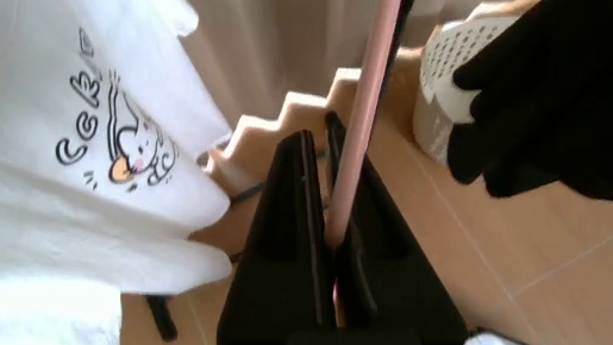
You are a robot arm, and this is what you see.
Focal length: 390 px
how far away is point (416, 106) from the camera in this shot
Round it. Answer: 1.17 meters
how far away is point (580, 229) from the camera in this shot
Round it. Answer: 1.18 meters
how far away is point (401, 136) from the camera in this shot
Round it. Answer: 1.30 meters
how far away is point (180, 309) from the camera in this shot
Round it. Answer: 1.15 meters
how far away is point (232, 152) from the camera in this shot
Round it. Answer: 1.30 meters
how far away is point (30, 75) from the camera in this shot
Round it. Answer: 0.32 meters
